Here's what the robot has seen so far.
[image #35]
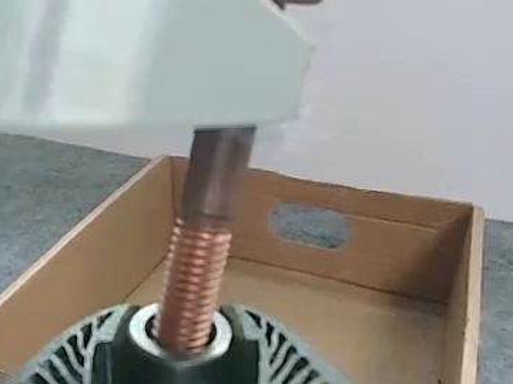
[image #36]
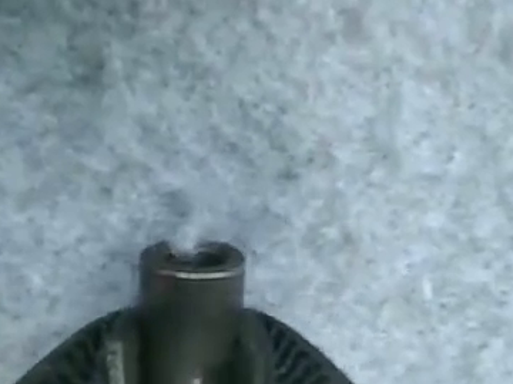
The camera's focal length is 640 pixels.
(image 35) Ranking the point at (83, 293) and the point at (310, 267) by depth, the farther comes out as the point at (310, 267).
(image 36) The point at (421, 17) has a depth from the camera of 12 cm.
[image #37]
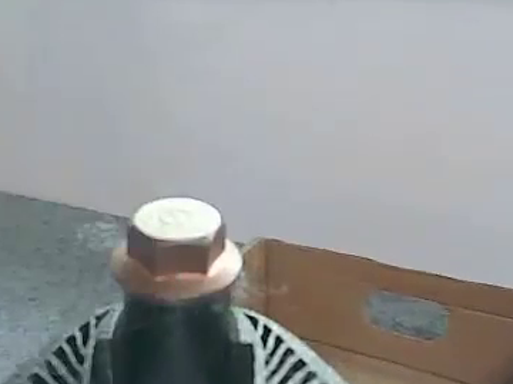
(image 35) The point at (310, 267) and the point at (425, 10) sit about 19 cm from each other.
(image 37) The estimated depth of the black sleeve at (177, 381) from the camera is 11 cm.
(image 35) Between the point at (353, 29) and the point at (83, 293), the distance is 26 cm.
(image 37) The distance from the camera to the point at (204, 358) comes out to 11 cm.
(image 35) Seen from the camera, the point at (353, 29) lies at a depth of 45 cm.
